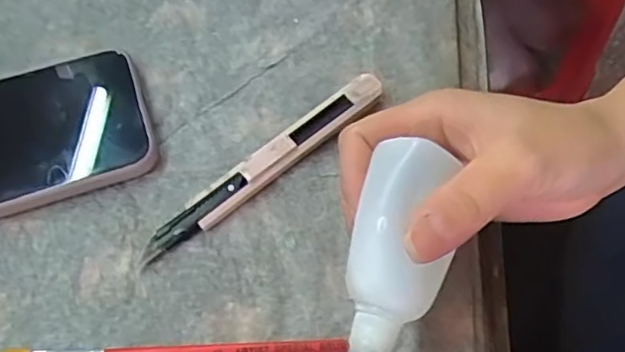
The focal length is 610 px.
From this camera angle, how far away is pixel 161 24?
34.4cm

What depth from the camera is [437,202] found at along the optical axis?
8.10 inches

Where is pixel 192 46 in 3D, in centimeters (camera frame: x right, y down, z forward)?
(-6.6, -7.1, 33.5)

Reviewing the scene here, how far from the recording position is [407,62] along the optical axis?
32.5cm

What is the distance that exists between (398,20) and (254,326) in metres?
0.185

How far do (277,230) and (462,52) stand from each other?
0.472 feet

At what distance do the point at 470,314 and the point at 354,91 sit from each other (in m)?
0.119

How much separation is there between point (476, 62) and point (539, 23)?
0.827 metres

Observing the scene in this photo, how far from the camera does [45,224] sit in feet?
0.936

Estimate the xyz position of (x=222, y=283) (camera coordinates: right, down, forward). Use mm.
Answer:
(-40, 47, 271)

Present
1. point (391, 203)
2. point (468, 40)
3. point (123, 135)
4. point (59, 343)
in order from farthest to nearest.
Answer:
point (468, 40) → point (123, 135) → point (59, 343) → point (391, 203)

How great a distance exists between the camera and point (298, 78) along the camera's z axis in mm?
320

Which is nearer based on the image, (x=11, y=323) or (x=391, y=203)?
(x=391, y=203)

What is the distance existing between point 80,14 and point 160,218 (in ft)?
0.462

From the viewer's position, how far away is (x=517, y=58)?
1.092m

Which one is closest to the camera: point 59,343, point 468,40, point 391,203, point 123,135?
point 391,203

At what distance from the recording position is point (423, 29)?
1.095 feet

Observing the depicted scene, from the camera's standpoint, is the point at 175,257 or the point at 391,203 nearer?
the point at 391,203

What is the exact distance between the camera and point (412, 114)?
0.234 m

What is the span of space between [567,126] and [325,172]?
4.46 inches

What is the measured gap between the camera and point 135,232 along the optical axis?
11.12 inches

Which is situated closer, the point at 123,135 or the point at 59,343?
the point at 59,343

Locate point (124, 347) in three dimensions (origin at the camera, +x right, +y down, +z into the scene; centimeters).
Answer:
(-7.8, 7.2, 25.4)
